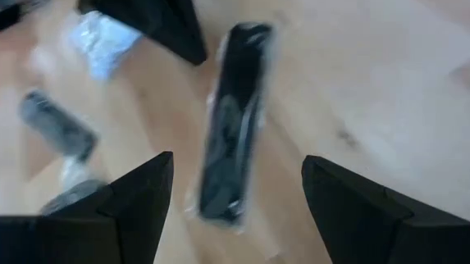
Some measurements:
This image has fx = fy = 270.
Query: How long do you think the comb is? Use millimeters. Digits only.
Result: 130
Query: How far from the camera would you say the comb is? Use millimeters. Digits only.
Result: 164
